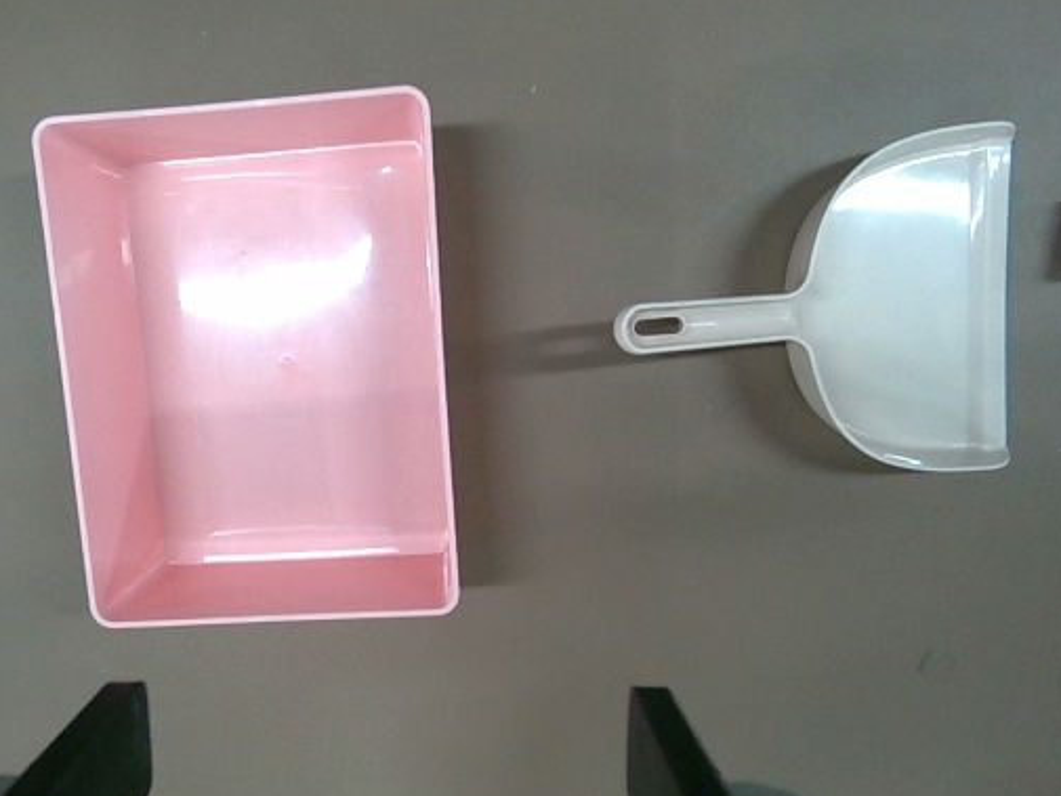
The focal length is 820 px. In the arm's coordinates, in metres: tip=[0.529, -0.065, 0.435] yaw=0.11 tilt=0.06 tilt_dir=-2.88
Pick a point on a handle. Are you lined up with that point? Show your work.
Handle: pixel (692, 332)
Where the gripper would land: (459, 454)
Offset right in the image ≈ 0.150 m
Offset up in the image ≈ 0.085 m
Image right, in the arm's axes = (cos(yaw), sin(yaw)) = (cos(0.11), sin(0.11)) = (0.994, 0.110)
Image up, in the arm's axes = (-sin(yaw), cos(yaw)) = (-0.110, 0.994)
Move = offset right × image right + offset up × image up = 0.150 × (0.994, 0.110) + 0.085 × (-0.110, 0.994) = (0.140, 0.101) m
Target = tip + move = (0.529, -0.065) + (0.140, 0.101) = (0.669, 0.036) m
Length of the move = √(0.140² + 0.101²) = 0.173 m
Lined up (within 0.02 m)? 0.173 ≥ 0.02, so no
